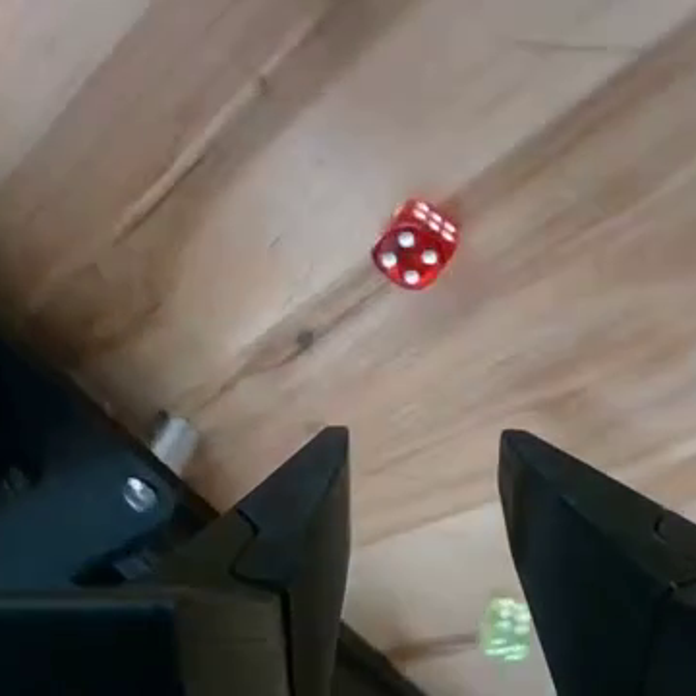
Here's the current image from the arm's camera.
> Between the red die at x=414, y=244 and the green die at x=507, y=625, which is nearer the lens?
The red die
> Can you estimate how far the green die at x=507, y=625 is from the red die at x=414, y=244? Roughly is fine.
About 144 millimeters
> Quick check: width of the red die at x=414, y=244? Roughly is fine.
About 15 millimeters
